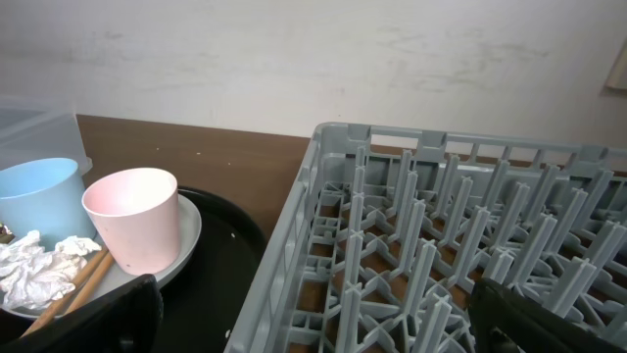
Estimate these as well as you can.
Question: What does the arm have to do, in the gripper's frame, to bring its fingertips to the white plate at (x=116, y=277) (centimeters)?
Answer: Measured from the fingertips in the gripper's own frame, the white plate at (x=116, y=277) lies 18.8cm left, 14.3cm down and 16.1cm forward.

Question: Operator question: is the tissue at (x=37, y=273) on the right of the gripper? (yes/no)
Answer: No.

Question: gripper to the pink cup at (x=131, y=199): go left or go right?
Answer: To bring the tool in line with the pink cup at (x=131, y=199), nudge it left.

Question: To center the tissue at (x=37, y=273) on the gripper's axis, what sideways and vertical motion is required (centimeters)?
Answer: To center the tissue at (x=37, y=273) on the tool axis, the gripper moves 23.8cm left and 12.0cm down.

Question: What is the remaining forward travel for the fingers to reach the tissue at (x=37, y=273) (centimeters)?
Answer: Along the tool axis, the tissue at (x=37, y=273) sits beyond the tool tip by 14.0cm.

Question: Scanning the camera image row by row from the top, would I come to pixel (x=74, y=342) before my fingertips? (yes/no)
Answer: No.

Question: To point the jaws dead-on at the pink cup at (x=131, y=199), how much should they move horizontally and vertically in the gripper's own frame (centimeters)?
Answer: The sideways and vertical offset from the gripper's axis to the pink cup at (x=131, y=199) is 17.9cm left and 8.1cm down.

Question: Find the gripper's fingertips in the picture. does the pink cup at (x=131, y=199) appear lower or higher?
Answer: The pink cup at (x=131, y=199) is higher in the picture.

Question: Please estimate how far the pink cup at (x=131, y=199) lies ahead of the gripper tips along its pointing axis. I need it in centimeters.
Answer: Depth-wise, along the approach, the pink cup at (x=131, y=199) lies in front of the fingers by 20.3cm.

